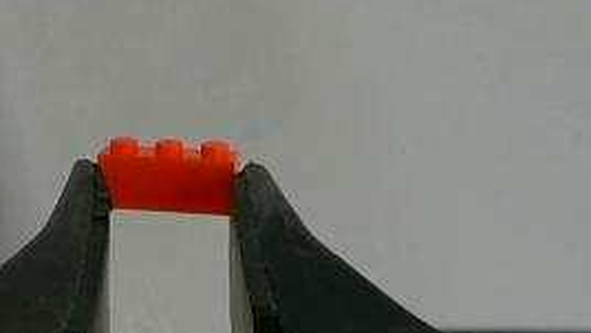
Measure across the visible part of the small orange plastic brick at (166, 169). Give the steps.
Actual size ≈ 1.2 cm
Endpoints: (165, 209), (168, 139)
Apparent size = √((168 − 165)² + (209 − 139)²) = 70 px
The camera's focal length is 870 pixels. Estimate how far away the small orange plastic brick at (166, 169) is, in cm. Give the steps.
Distance = focal length × actual size ÷ apparent size = 870 × 1.2 ÷ 70 = 14.9 cm
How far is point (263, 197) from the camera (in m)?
0.127
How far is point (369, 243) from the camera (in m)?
0.303
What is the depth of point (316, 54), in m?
0.319
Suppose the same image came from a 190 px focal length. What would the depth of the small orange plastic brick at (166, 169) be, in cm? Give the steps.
Distance = focal length × actual size ÷ apparent size = 190 × 1.2 ÷ 70 = 3.3 cm
